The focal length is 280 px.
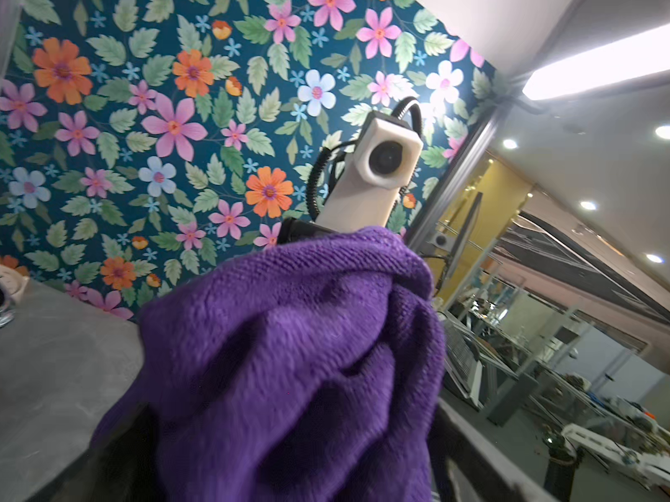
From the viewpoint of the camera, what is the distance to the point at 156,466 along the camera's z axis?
0.223 ft

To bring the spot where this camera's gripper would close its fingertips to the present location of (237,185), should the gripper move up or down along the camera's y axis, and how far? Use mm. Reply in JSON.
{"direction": "up", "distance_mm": 201}

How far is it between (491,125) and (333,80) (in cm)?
35.8

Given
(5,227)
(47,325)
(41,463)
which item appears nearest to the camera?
(41,463)

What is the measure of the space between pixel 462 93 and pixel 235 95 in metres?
0.501

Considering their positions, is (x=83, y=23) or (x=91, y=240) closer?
(x=83, y=23)

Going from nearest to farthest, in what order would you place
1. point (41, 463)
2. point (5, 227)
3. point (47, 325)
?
point (41, 463)
point (47, 325)
point (5, 227)

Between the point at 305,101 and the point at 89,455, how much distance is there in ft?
2.208

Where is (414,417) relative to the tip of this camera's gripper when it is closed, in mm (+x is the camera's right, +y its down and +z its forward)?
(33, -10, -18)

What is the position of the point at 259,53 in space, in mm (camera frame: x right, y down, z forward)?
(-165, -398, 589)

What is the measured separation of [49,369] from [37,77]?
58.1 cm

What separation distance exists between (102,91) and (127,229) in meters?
0.297

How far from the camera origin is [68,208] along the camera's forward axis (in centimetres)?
60.7

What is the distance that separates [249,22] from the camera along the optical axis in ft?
1.868

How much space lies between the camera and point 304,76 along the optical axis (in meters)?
0.613

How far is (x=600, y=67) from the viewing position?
0.454 metres

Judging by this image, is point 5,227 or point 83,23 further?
point 5,227

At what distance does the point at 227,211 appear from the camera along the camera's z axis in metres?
0.678

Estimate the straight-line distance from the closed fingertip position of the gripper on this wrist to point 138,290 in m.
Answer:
0.794

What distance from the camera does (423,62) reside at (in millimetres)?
632

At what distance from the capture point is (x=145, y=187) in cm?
63.1

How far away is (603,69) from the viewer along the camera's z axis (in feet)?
1.483

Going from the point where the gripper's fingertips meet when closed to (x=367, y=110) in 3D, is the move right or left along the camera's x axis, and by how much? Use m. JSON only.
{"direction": "right", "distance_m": 0.080}

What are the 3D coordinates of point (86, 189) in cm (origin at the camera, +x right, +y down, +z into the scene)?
(-60.3, -14.1, 60.5)

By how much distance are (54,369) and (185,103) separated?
57.3cm

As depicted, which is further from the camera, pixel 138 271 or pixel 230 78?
pixel 138 271

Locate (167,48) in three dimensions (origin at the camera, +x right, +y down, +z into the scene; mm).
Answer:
(-361, -409, 562)
